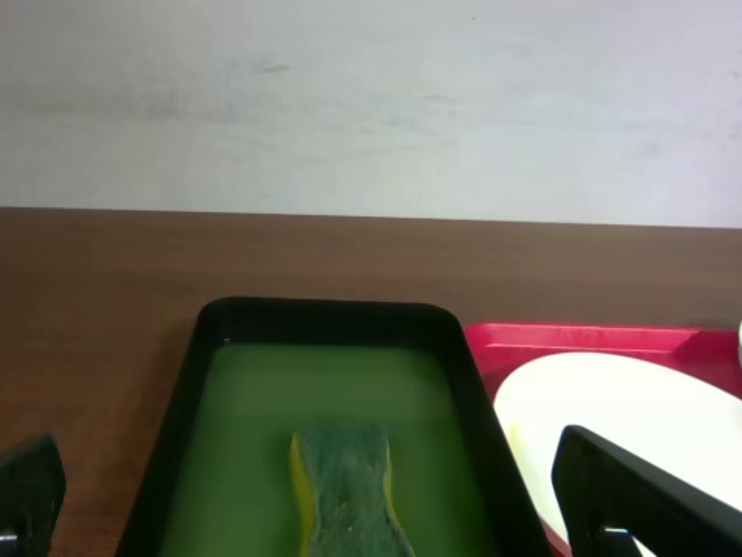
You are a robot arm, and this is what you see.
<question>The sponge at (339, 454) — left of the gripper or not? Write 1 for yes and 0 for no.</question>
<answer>0</answer>
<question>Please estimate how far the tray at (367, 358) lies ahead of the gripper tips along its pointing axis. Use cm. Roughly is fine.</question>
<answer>Approximately 24 cm.</answer>
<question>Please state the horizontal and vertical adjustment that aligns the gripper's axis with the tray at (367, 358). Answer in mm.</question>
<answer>Shift 41 mm right and 148 mm down.</answer>
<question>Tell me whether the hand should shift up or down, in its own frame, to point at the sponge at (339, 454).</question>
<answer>Go down.</answer>
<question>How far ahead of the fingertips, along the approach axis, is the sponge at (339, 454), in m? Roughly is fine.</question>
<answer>0.13 m along the approach axis.</answer>
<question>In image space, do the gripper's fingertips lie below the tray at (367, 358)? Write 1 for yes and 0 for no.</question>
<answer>1.</answer>
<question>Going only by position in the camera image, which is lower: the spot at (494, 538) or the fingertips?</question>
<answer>In the camera image, the spot at (494, 538) appears lower than the fingertips.</answer>
